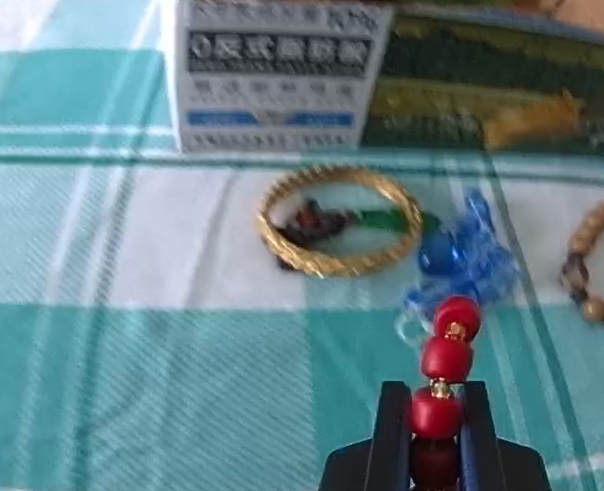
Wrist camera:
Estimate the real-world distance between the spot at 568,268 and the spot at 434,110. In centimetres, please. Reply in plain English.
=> Roughly 9.4 cm.
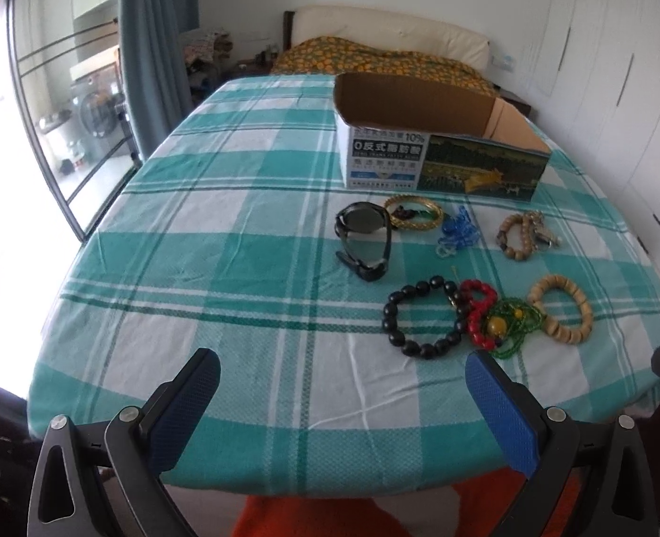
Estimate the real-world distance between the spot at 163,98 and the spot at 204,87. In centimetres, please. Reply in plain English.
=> Roughly 53.0 cm.
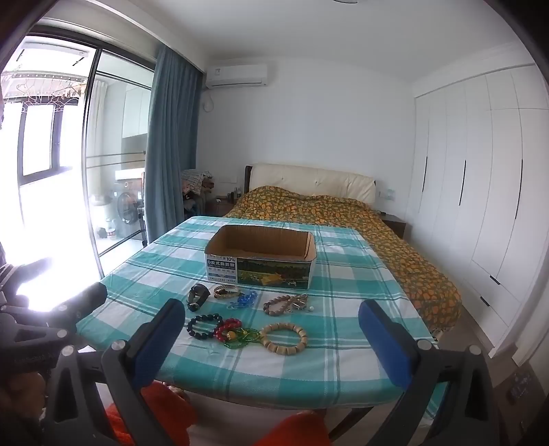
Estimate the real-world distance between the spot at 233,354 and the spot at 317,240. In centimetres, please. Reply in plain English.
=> Roughly 61.9 cm.
